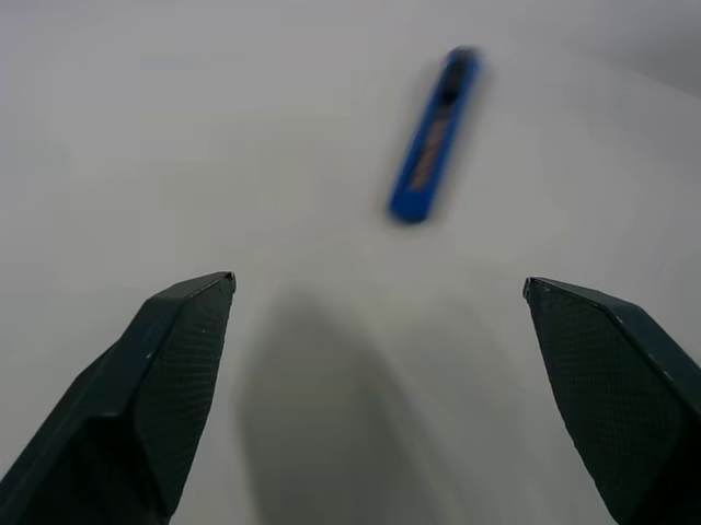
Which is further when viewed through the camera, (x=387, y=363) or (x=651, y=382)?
(x=387, y=363)

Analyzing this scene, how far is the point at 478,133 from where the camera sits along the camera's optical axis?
0.152 metres

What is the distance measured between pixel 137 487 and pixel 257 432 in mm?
37

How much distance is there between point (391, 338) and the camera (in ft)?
0.359

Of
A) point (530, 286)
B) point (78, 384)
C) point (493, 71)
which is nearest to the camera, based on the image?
point (78, 384)

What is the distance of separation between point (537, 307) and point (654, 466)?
0.039m

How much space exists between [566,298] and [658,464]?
3.4 cm

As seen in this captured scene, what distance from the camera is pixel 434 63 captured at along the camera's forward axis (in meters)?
0.187

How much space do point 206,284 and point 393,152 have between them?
8.7 centimetres

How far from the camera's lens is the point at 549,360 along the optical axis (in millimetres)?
90

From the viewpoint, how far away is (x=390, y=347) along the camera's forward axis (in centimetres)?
10.9

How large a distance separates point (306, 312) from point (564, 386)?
0.205ft

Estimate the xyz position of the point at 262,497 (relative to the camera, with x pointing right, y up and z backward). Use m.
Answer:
(-0.018, -0.049, -0.090)

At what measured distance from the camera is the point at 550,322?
0.295 feet

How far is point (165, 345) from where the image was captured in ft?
0.215

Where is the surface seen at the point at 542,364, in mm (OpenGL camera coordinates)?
(43, -22, -96)

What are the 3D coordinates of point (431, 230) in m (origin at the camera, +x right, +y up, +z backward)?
(0.024, 0.010, -0.130)

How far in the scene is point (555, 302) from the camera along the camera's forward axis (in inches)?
3.52

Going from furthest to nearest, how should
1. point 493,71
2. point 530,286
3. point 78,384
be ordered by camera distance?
point 493,71 > point 530,286 > point 78,384

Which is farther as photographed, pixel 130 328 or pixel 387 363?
pixel 387 363

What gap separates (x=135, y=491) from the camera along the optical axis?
0.062 meters

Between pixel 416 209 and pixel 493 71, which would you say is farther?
pixel 493 71

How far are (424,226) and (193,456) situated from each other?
8.8cm
